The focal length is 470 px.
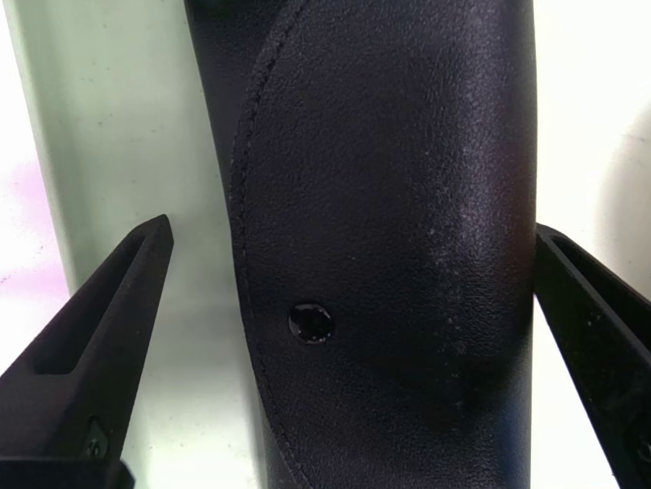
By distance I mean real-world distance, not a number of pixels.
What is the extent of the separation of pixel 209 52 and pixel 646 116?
0.113 m

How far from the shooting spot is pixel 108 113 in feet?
0.398

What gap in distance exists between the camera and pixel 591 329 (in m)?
0.092

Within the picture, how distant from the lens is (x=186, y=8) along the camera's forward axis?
0.348 ft

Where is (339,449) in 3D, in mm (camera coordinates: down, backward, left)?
(48, -110, -3)

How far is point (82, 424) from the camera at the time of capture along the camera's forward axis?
70mm

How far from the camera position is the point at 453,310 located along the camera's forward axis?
3.76 inches

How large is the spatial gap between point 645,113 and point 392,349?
0.306 feet

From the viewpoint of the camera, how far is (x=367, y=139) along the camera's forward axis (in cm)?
9.1

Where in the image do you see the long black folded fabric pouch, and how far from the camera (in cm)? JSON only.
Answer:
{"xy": [381, 224], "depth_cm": 9.4}

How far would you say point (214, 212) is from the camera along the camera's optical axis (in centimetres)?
12.8

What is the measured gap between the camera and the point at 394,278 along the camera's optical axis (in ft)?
0.316

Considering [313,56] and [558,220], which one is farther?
[558,220]

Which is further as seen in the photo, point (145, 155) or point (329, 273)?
point (145, 155)

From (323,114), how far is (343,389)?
0.196 ft

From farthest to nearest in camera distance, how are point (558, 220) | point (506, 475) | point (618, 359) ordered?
point (558, 220), point (506, 475), point (618, 359)

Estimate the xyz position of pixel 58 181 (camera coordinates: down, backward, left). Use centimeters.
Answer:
(-1.7, -12.7, 7.5)

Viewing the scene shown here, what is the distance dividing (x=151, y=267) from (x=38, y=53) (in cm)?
6.7
